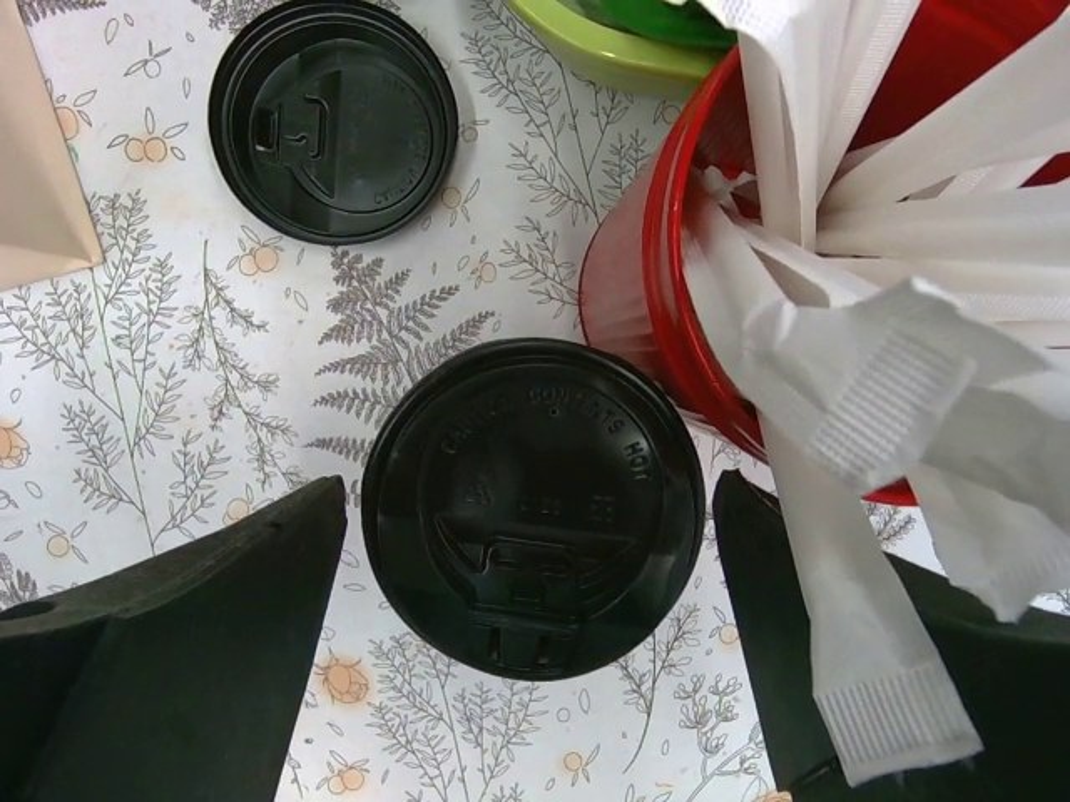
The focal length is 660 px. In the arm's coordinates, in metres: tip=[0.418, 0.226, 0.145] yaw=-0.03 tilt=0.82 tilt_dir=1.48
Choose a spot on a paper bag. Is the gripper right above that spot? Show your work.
Paper bag: pixel (50, 241)
Spot straight below the gripper: (527, 483)
Gap right in the picture ≈ -0.189 m
Gap up in the picture ≈ 0.081 m
Picture right, in the arm's axes = (cos(yaw), sin(yaw)) = (cos(-0.03), sin(-0.03)) = (1.000, -0.030)
Picture up, in the arm's axes = (-sin(yaw), cos(yaw)) = (0.030, 1.000)
Move = gap right * picture right + gap up * picture up = -0.189 * (1.000, -0.030) + 0.081 * (0.030, 1.000) = (-0.187, 0.087) m
New position = tip + move = (0.418, 0.226) + (-0.187, 0.087) = (0.231, 0.313) m
Distance to move = sqrt((-0.187)^2 + 0.087^2) = 0.206 m
Lined up (within 0.02 m)? 0.206 >= 0.02, so no
